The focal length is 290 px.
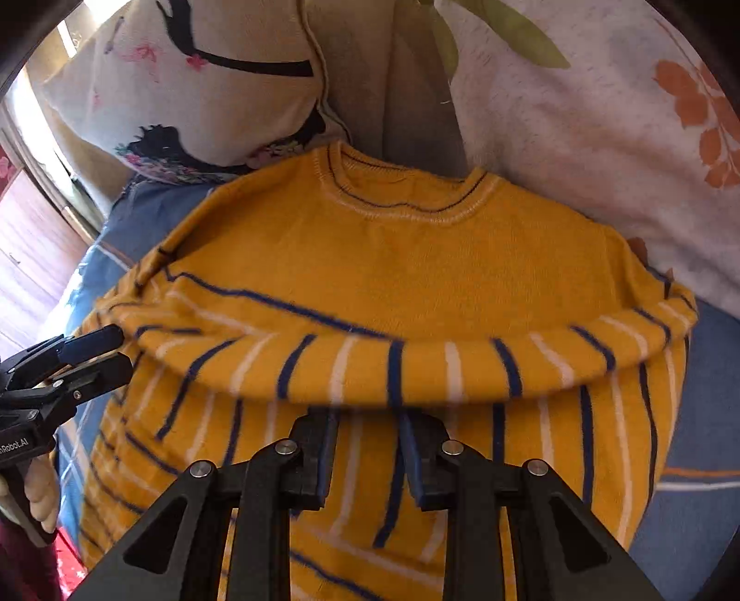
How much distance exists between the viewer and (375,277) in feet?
0.506

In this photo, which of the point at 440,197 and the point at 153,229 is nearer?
the point at 440,197

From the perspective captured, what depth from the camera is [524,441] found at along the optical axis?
0.096 metres

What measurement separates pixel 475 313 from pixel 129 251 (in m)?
0.375

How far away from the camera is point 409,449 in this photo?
83 mm

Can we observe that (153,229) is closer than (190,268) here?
No

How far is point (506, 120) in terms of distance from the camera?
12.7 cm

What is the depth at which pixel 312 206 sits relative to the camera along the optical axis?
196 millimetres

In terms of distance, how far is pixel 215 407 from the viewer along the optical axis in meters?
0.137

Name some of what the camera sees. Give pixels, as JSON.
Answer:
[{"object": "wooden cabinet", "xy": [33, 240]}]

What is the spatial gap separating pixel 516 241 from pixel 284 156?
0.659ft

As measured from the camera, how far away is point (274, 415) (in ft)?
0.417

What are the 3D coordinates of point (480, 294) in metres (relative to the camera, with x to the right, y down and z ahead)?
(0.059, -0.012, 0.138)

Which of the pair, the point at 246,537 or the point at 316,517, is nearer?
the point at 246,537

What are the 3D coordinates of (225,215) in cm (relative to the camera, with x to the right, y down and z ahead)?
(-11.9, -8.7, 21.0)

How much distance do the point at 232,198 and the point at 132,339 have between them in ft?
0.453

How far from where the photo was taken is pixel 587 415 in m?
0.090

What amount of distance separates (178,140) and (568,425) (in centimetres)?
32.0
